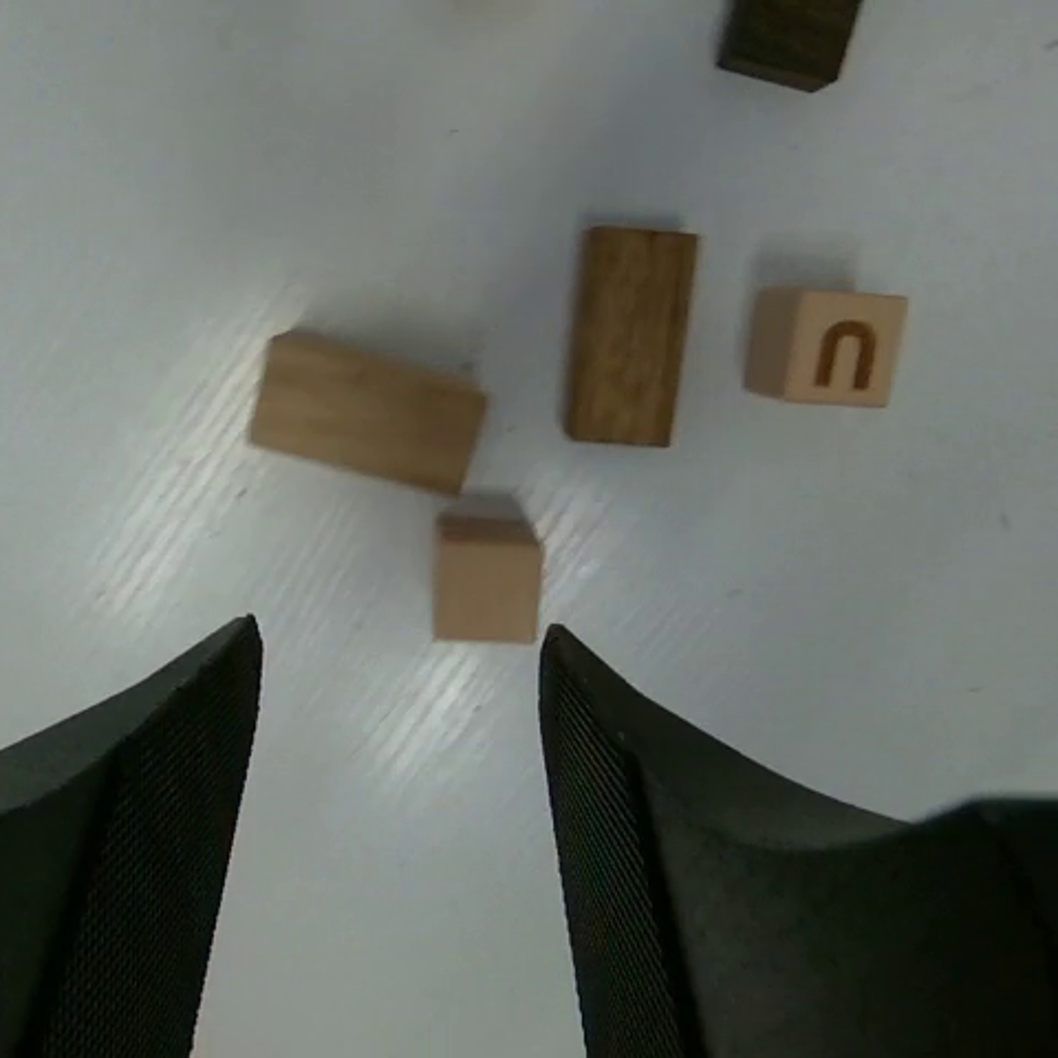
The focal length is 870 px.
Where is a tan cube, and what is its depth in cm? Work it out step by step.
Position in the image: (825, 347)
Edge pixels: (753, 342), (898, 352)
Apparent size = √((898 − 753)² + (352 − 342)²) = 145 px
True size ≈ 3.8 cm
Distance from the camera = focal length × true size ÷ apparent size = 870 × 3.8 ÷ 145 = 22.8 cm
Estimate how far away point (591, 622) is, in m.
0.279
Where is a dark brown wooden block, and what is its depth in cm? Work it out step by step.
Position in the image: (635, 274)
Edge pixels: (619, 445), (642, 230)
Apparent size = √((642 − 619)² + (445 − 230)²) = 216 px
True size ≈ 5.9 cm
Distance from the camera = focal length × true size ÷ apparent size = 870 × 5.9 ÷ 216 = 23.8 cm
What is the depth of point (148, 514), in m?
0.266
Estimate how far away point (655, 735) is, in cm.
9.4
